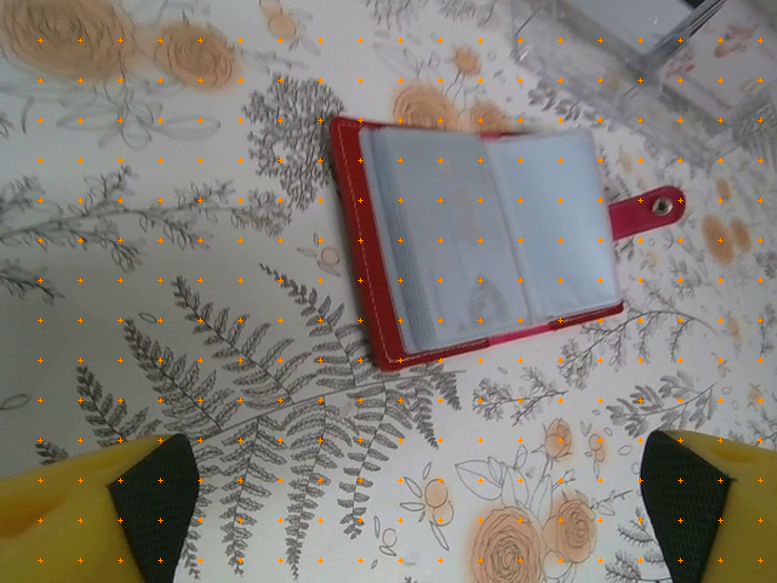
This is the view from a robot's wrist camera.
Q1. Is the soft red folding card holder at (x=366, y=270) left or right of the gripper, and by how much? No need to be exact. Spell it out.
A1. left: eighteen millimetres

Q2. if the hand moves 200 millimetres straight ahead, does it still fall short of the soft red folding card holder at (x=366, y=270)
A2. no

